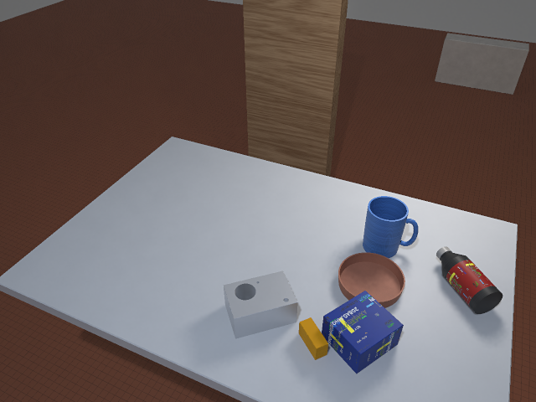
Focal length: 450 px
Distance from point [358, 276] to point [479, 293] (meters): 0.23 m
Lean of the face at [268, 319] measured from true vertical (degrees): 0°
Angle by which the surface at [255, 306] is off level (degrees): 0°
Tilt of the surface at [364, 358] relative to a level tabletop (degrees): 90°
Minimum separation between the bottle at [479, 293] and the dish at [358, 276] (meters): 0.08 m
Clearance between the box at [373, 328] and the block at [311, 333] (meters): 0.01 m
